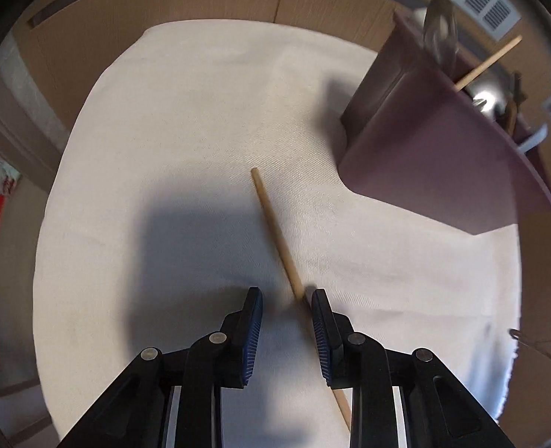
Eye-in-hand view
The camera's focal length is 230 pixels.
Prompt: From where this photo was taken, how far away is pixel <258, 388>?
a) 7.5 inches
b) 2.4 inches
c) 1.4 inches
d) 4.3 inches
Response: d)

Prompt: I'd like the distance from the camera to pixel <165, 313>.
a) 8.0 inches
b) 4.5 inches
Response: b)

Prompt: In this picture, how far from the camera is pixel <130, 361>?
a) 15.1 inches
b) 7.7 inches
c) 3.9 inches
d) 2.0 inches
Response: c)

